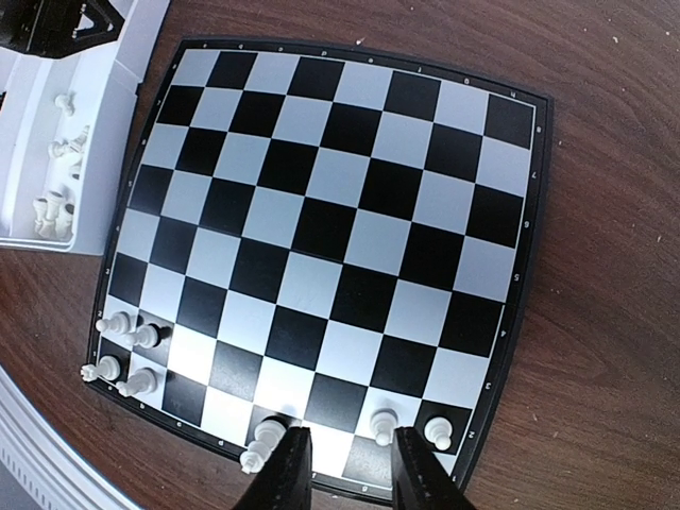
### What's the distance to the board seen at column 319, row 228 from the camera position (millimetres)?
Roughly 205 millimetres.

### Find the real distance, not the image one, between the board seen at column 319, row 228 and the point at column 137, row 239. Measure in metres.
Roughly 0.127 metres.

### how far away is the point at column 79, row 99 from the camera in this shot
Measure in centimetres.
Roughly 25.3 centimetres.

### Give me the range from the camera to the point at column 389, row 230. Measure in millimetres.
Roughly 201 millimetres.

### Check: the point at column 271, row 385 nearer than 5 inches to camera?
No.

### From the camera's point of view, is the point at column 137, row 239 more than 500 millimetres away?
No.

